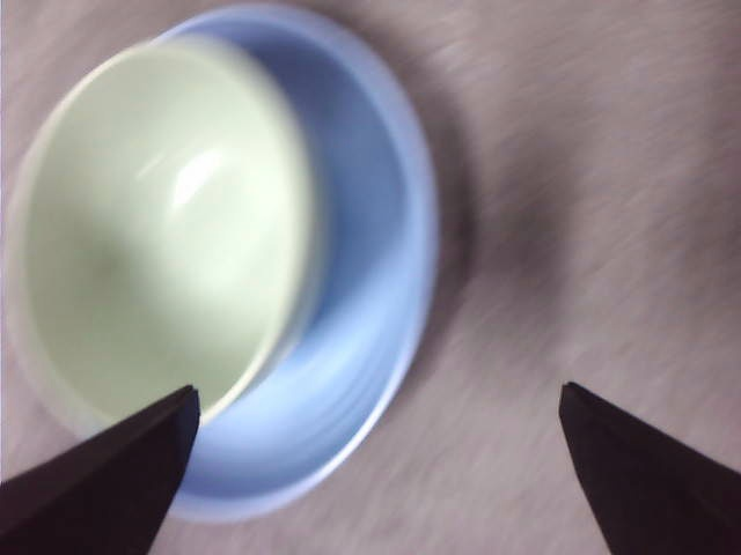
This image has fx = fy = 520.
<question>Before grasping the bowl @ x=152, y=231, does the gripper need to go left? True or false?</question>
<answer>True</answer>
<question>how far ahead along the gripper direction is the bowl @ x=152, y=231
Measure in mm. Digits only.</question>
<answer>131</answer>
